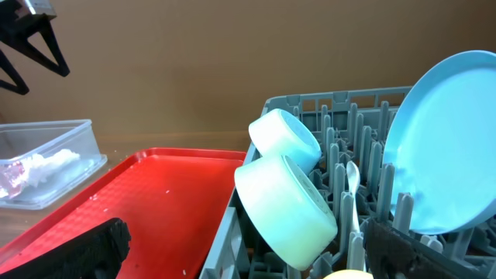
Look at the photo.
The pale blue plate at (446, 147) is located 0.291 meters from the end effector's fingertips.
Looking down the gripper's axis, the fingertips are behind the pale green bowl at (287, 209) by 0.079 meters.
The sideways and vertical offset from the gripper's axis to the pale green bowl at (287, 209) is 0.031 meters right and 0.056 meters down.
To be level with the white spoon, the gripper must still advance 0.208 meters.
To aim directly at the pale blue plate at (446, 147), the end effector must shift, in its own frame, down.
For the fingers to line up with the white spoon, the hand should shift 0.141 meters right.
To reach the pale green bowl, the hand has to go right.
